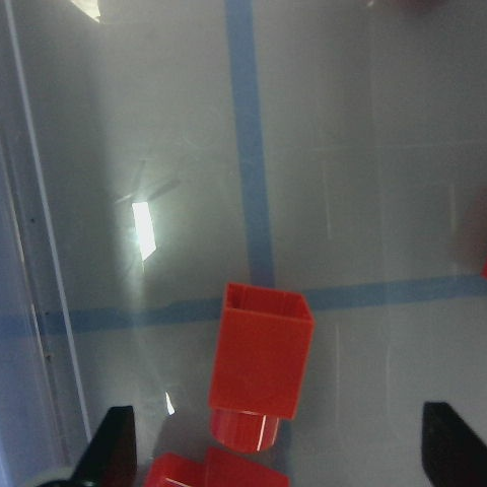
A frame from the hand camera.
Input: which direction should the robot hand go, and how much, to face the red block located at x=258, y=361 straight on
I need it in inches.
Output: Left 0.2 inches and up 0.6 inches.
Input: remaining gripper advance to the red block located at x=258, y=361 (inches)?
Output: 0.2 inches.
